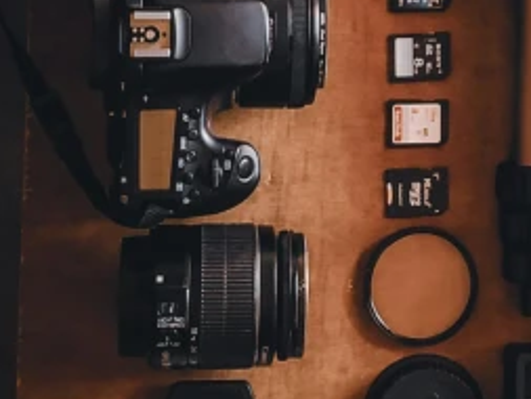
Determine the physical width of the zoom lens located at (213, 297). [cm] Approximately 7 cm.
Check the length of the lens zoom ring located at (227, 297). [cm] Approximately 7 cm.
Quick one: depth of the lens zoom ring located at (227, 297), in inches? Approximately 31 in.
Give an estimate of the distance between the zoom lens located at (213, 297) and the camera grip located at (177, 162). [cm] About 7 cm.
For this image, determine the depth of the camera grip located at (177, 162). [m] Its depth is about 0.77 m.
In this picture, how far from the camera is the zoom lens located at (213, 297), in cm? 78 cm or so.
